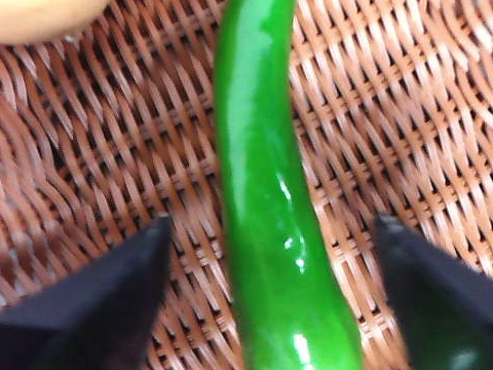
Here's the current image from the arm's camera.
Report the horizontal and vertical correction that brings the gripper in line with the green pepper seen at [267, 186]. (in cm)
0.2 centimeters to the left, then 1.6 centimeters up
